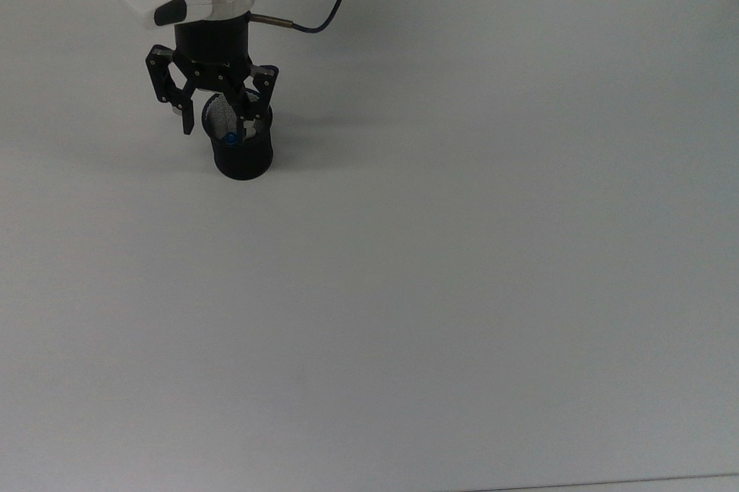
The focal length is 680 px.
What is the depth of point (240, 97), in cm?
74.3
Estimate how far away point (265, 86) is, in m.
0.724
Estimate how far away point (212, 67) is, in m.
0.718
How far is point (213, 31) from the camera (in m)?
0.657
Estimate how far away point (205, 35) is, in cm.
66.0
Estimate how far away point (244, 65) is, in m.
0.712
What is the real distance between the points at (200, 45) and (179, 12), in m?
0.054
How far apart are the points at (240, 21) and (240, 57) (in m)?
0.048
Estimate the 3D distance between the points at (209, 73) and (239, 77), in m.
0.033
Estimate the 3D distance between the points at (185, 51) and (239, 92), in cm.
8.6
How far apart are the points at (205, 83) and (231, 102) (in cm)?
3.4
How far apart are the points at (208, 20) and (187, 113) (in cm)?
14.4
